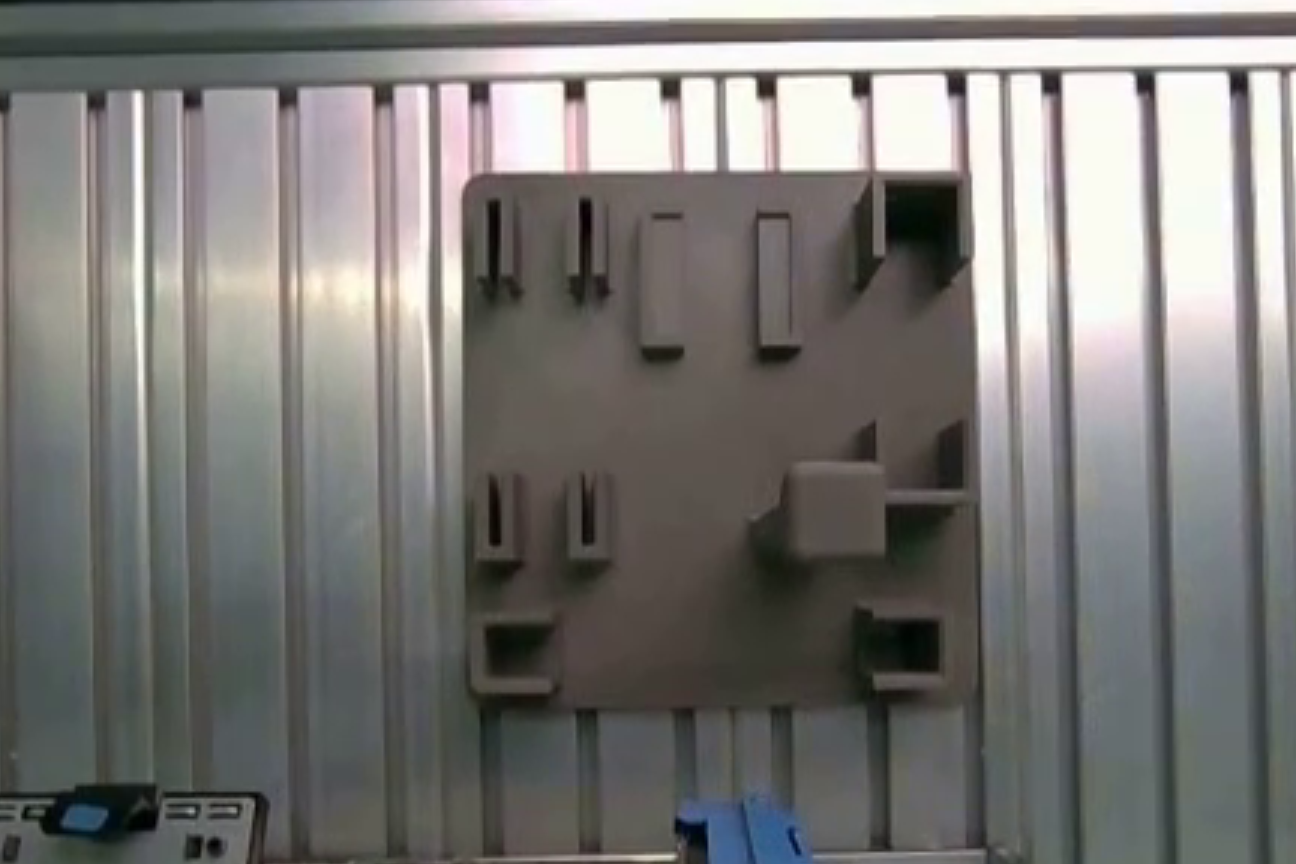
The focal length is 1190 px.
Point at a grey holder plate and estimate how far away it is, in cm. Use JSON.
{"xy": [724, 463], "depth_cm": 47.9}
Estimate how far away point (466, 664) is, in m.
0.49
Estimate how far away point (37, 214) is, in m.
0.49
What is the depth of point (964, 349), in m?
0.48
